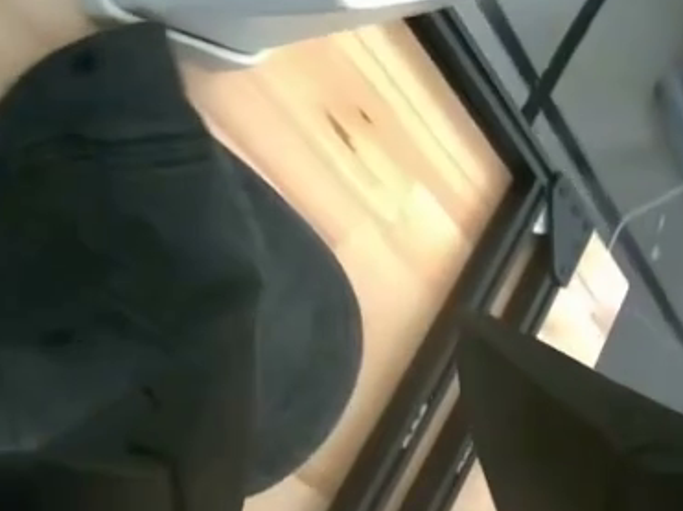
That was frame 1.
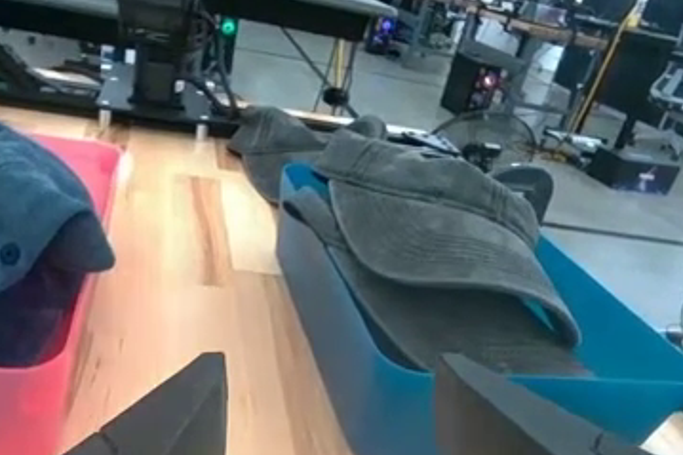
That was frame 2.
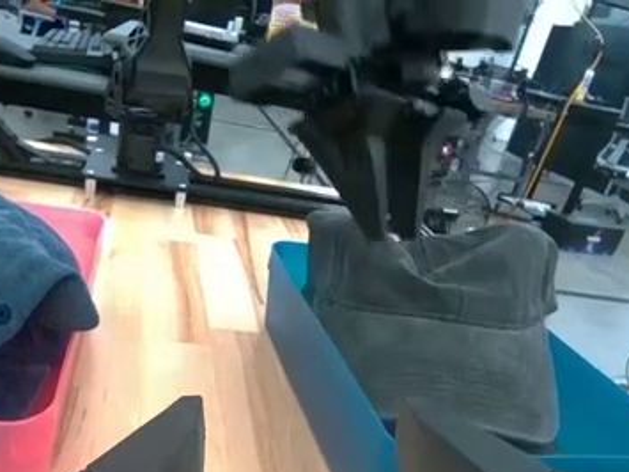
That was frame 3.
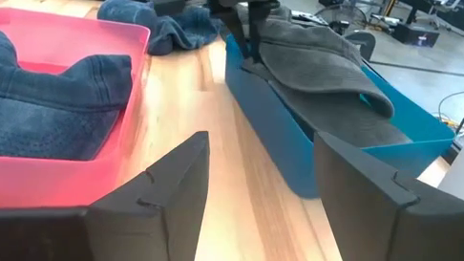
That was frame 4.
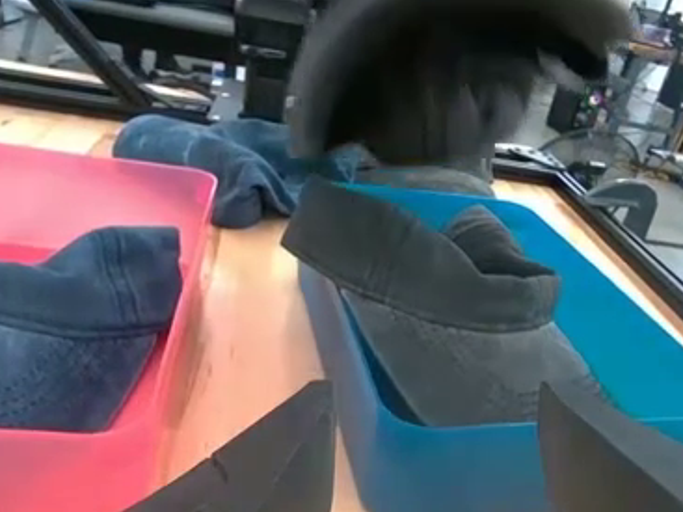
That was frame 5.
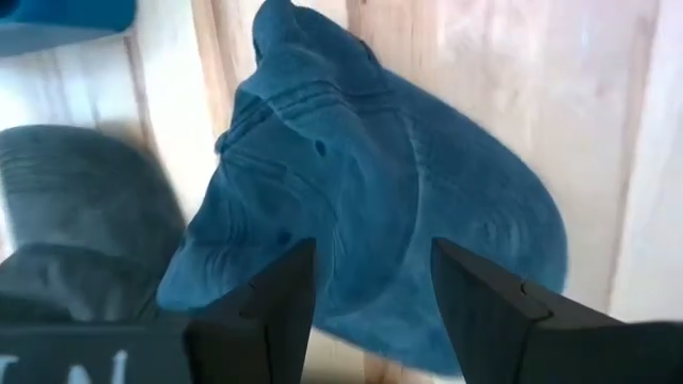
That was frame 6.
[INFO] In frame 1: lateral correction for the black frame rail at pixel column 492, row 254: right by 110 mm
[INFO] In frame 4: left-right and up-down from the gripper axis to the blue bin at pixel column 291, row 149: right by 39 mm and down by 91 mm
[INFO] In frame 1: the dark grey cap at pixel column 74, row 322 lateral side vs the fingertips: left
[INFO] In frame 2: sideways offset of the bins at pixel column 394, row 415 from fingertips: right by 41 mm
